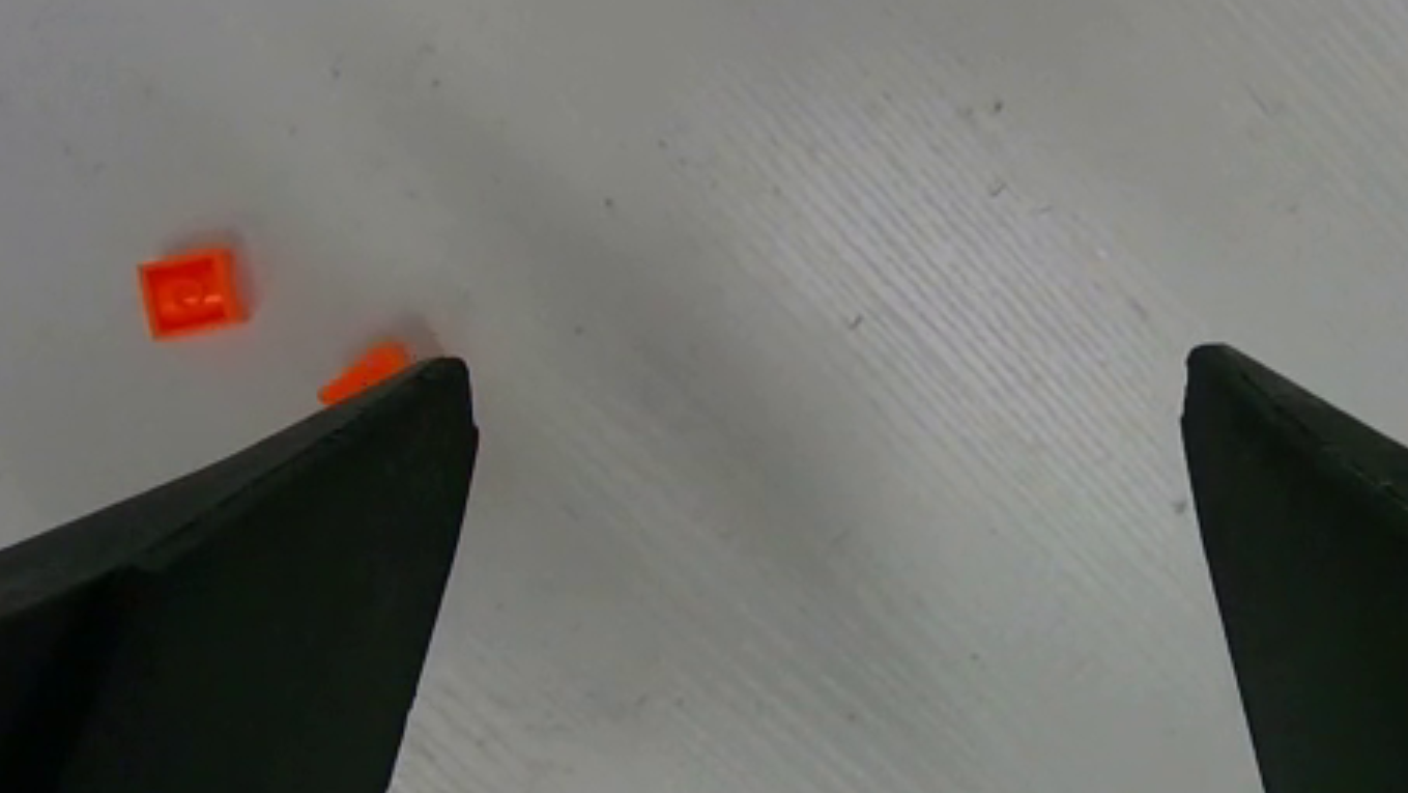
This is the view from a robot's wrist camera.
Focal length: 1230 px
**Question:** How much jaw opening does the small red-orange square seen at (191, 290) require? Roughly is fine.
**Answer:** 2 cm

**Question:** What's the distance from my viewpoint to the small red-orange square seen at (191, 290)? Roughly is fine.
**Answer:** 25 cm

